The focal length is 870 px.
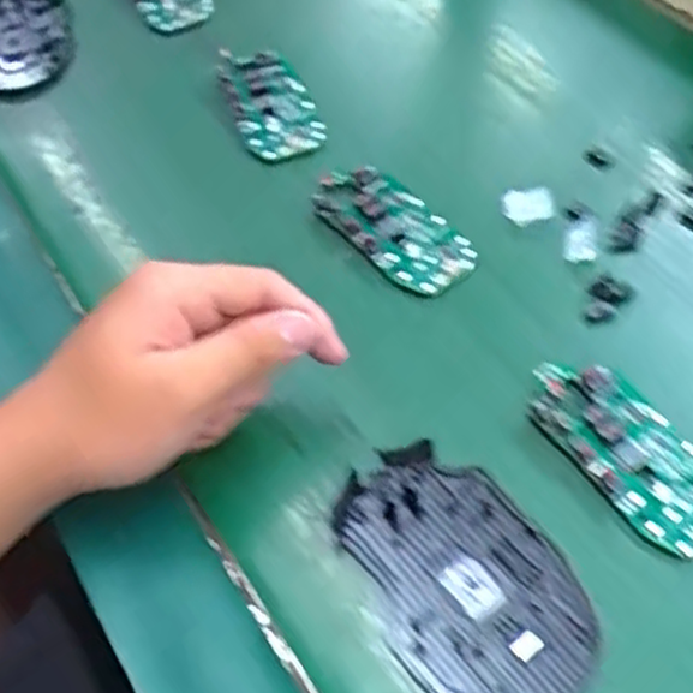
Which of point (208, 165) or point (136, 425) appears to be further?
point (208, 165)

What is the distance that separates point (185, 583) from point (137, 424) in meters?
0.07

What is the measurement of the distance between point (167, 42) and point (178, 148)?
6.8 cm

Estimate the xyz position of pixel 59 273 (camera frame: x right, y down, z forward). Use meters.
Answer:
(-0.162, -0.041, 0.494)

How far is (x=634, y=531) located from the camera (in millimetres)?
342

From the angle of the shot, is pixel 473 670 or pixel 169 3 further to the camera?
pixel 169 3

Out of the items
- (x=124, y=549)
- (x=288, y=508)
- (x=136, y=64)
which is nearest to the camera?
(x=124, y=549)

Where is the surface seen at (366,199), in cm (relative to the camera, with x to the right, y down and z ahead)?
(1.1, -7.7, 45.9)

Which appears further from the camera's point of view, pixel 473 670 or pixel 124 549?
pixel 124 549

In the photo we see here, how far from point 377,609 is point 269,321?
0.12 meters

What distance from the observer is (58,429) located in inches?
12.76

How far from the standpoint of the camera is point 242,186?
61.4 centimetres

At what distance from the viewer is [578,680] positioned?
30.9cm

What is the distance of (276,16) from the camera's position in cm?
157.1

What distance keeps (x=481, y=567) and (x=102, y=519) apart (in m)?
0.15

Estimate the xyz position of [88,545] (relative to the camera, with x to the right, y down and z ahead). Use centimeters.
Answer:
(-10.3, 8.0, 34.7)

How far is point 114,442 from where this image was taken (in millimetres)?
327

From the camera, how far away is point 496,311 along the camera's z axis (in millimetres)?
453

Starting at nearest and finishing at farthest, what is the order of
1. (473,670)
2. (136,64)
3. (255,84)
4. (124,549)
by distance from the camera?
(473,670) < (124,549) < (255,84) < (136,64)

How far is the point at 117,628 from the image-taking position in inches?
13.04

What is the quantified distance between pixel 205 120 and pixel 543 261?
10.47 inches

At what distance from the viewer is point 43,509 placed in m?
0.34

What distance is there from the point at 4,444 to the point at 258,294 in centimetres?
11.1
